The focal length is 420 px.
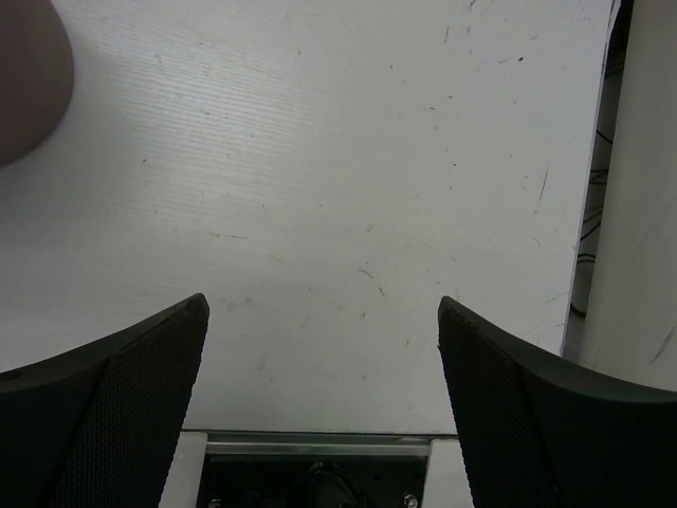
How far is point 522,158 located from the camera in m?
0.406

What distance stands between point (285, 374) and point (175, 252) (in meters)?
0.132

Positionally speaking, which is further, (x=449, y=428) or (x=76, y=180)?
(x=449, y=428)

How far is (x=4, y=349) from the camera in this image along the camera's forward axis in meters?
0.285

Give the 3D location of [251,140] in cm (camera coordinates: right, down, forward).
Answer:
(-6.9, -9.5, 32.7)

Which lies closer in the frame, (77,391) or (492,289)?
(77,391)

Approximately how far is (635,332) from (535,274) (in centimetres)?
14.1

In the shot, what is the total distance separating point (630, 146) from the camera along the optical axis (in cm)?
48.8

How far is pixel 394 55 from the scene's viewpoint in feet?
1.181

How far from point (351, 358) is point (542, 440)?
29.7cm

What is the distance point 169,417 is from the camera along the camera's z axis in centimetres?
11.7

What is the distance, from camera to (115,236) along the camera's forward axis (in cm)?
30.2

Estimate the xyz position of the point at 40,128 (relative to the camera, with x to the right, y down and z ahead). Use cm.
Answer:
(-19.9, -8.8, 27.3)

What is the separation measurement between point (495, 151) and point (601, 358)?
0.278m

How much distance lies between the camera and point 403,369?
378 mm

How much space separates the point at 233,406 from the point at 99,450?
26.5 centimetres

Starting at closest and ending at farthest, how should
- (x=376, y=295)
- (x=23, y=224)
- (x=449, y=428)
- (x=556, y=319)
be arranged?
(x=23, y=224) → (x=376, y=295) → (x=449, y=428) → (x=556, y=319)

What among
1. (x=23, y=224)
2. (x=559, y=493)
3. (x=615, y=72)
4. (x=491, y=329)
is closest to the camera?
(x=559, y=493)

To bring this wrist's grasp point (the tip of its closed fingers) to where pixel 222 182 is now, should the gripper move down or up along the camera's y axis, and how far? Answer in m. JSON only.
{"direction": "up", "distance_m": 0.077}

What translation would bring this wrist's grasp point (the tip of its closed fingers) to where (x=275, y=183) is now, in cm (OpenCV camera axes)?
(-4.5, -7.9, 18.5)

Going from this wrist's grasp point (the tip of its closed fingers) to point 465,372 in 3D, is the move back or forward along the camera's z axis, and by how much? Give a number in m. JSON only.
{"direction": "back", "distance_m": 0.036}

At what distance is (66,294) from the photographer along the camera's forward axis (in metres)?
0.294

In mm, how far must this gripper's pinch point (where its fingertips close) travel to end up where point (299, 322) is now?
202

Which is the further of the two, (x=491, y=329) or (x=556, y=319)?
(x=556, y=319)

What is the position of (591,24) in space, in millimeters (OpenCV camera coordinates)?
(265, -246, 428)

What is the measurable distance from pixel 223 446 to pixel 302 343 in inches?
4.05

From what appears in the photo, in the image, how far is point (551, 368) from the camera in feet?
0.271
